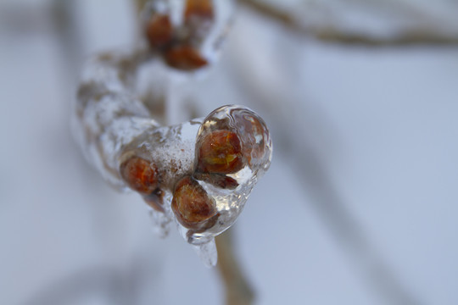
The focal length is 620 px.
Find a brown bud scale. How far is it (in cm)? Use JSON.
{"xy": [140, 174], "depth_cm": 6.1}
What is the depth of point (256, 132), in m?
0.058
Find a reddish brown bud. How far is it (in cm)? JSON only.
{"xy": [193, 205], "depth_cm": 5.7}
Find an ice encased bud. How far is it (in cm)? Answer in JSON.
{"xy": [229, 164], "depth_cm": 5.6}
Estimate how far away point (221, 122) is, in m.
0.057
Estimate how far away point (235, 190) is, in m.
0.058
